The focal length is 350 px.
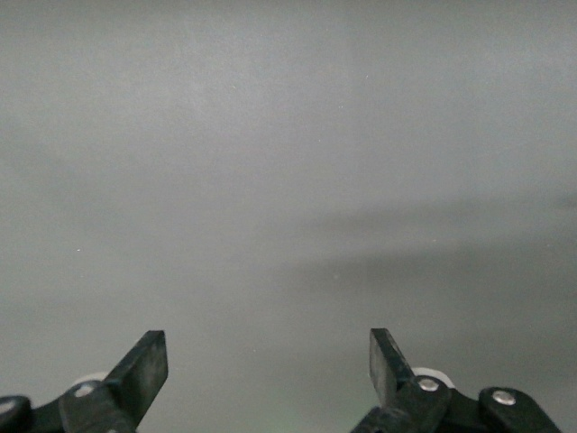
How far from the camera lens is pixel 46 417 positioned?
0.332 feet

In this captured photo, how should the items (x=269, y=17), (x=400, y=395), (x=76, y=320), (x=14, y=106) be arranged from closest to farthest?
1. (x=400, y=395)
2. (x=269, y=17)
3. (x=14, y=106)
4. (x=76, y=320)

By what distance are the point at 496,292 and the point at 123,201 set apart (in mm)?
587

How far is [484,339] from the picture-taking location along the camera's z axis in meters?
0.560

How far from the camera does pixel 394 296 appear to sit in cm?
54.5

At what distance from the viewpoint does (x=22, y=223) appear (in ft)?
1.721

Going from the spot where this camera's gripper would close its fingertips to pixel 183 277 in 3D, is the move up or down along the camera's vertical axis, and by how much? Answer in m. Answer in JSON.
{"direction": "down", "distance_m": 0.026}

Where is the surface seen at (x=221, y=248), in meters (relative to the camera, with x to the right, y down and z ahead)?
(-0.106, 0.043, 0.530)

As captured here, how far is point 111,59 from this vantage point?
470 mm

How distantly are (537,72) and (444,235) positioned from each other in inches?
9.86

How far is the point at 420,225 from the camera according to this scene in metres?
0.518

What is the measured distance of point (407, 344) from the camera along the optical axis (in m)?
0.564

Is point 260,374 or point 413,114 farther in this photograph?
point 260,374

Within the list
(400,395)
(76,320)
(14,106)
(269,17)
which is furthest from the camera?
(76,320)

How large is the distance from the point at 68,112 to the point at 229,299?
0.356m

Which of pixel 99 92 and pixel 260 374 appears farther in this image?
pixel 260 374

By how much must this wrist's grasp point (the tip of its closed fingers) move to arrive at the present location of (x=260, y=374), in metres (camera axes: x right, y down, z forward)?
(-0.042, 0.195, 0.416)

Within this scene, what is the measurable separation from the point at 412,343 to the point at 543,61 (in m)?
0.446

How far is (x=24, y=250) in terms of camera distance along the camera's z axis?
0.534 m

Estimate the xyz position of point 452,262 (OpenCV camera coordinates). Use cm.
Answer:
(24.5, 6.5, 53.1)

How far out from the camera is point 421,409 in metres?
0.094

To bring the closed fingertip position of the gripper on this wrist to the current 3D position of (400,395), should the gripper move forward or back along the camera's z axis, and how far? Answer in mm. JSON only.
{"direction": "back", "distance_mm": 61}

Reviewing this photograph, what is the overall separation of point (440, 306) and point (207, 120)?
450 mm

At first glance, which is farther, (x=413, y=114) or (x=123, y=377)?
(x=413, y=114)

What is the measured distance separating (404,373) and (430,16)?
0.485m

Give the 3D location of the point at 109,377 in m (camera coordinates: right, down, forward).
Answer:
(-0.061, 0.053, 0.117)

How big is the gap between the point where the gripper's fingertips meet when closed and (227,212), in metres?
0.370
